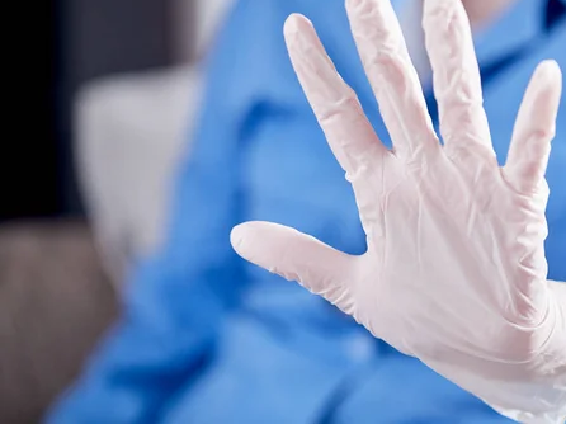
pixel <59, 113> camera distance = 2.54 meters
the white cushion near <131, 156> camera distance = 1.80 meters
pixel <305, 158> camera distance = 1.13 meters
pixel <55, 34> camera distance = 2.47 meters
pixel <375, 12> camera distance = 0.71 meters
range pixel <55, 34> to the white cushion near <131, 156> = 0.75 meters
